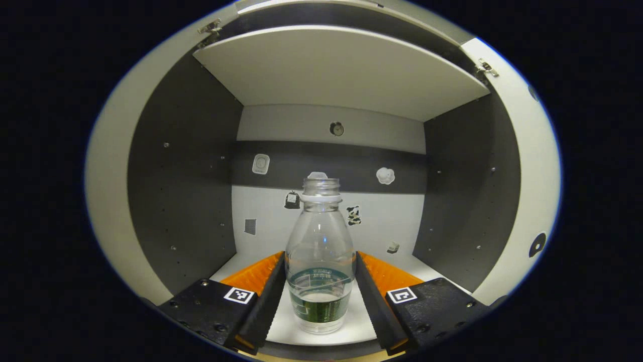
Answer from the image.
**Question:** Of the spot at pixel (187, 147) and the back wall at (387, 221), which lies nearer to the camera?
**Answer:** spot at pixel (187, 147)

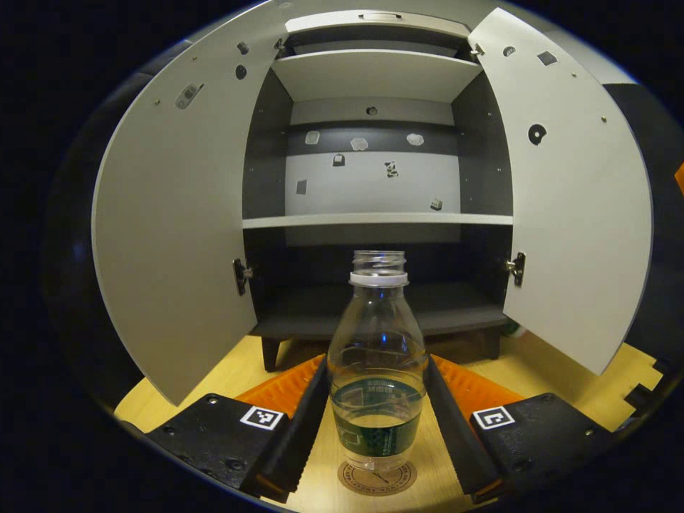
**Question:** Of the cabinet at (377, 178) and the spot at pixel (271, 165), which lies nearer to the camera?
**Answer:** spot at pixel (271, 165)

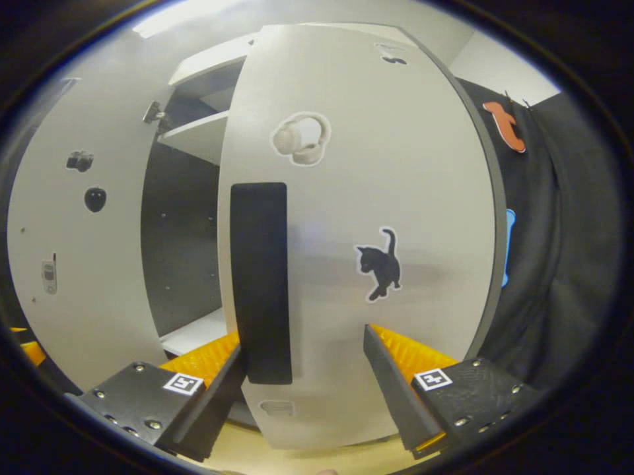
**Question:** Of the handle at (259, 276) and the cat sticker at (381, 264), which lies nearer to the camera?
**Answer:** handle

